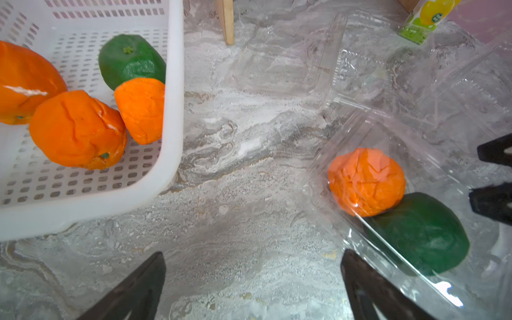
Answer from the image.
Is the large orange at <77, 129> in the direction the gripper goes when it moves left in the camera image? yes
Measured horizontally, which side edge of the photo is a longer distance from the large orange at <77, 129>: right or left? right
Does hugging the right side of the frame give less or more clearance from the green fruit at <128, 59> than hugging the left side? more
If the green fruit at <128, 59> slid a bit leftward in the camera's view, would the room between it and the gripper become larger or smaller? larger
